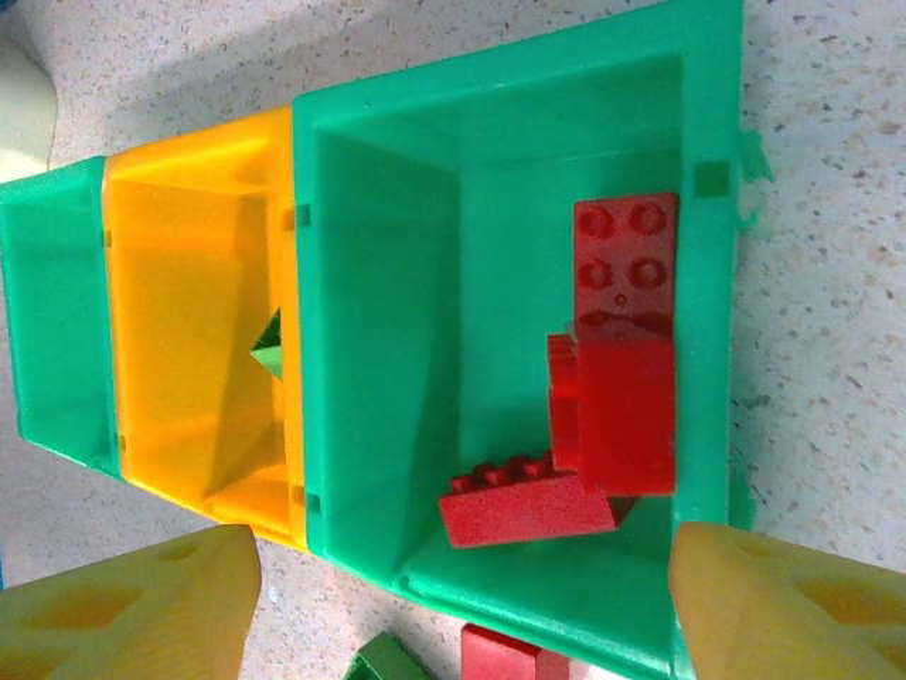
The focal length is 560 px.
Where do I need to move, side to side and up and down, to be pointing at the red-filled bin located at (381, 310) in mm? Answer: 27 mm left / 0 mm up
Given the gripper's current pointing direction, how far ahead of the fingertips is the red-filled bin located at (381, 310) in mm? Answer: 105 mm
